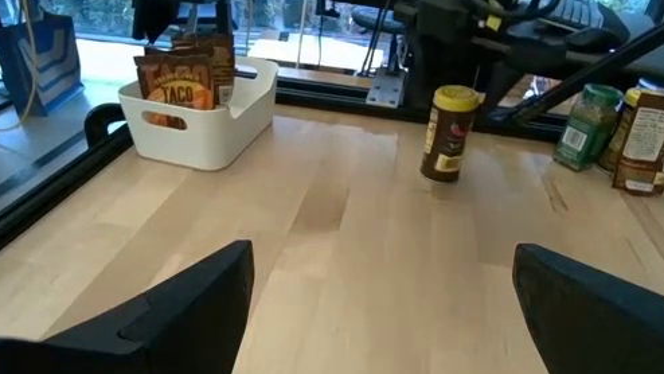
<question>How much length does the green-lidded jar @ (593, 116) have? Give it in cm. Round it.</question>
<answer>around 11 cm</answer>
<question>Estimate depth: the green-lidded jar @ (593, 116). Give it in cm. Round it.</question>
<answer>54 cm, roughly.</answer>
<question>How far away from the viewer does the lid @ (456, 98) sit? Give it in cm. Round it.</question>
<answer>46 cm, roughly.</answer>
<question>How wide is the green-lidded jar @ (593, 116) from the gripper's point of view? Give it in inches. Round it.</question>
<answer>That'd be about 2 in.</answer>
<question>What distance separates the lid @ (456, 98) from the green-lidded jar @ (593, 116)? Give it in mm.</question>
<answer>214 mm</answer>
